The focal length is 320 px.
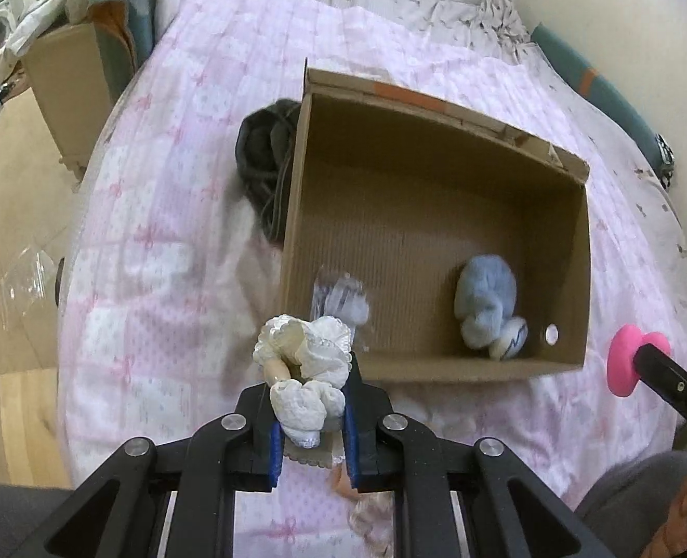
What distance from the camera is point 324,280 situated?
28.3cm

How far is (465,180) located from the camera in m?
0.301

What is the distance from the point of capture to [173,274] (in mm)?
254

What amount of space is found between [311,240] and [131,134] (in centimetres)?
26.6

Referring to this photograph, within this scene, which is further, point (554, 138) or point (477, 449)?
point (554, 138)

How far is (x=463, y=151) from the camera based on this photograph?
24.7 centimetres

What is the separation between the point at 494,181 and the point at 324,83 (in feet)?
0.746

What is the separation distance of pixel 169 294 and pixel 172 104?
9.89 inches

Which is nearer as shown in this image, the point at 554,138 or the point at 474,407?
the point at 474,407

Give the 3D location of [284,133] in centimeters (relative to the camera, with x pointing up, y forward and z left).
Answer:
(14.5, 29.1, 5.6)

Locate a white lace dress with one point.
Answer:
(303, 369)

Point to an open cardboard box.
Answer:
[441, 369]

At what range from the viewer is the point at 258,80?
420 millimetres

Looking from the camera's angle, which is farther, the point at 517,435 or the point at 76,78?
the point at 76,78

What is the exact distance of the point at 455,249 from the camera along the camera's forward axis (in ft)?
1.047

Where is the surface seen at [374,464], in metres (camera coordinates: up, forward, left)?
(-0.044, 0.067, -0.008)

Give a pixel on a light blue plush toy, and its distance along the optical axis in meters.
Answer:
(485, 299), 0.278 meters

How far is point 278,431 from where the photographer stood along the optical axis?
0.078 m

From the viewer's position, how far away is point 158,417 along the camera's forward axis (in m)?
0.204

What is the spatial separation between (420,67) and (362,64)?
0.435 feet
